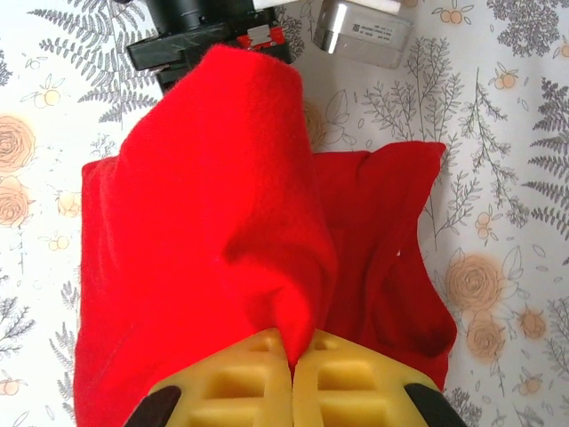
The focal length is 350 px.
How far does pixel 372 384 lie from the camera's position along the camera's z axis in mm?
66

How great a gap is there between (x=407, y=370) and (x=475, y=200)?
22.2 cm

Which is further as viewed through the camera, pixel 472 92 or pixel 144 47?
pixel 472 92

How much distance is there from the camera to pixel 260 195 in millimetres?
84

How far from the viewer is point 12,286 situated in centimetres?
22.7

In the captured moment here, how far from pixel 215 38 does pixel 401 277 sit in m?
0.188

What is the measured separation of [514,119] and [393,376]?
26.4 centimetres

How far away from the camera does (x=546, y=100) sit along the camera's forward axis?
0.259m

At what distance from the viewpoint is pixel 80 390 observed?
0.214 meters

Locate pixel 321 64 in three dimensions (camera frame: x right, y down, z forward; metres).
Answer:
(0.024, -0.106, 0.246)

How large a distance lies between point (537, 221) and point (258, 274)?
0.857ft

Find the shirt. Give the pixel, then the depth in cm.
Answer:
[382, 258], 23.4 cm

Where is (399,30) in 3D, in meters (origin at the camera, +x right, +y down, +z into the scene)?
(0.055, -0.089, 0.168)

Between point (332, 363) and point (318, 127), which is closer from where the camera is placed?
point (332, 363)

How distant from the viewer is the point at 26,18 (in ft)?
0.757

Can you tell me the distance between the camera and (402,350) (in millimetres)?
241

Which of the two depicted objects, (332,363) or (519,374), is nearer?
(332,363)

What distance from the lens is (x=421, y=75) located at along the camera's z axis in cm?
25.2
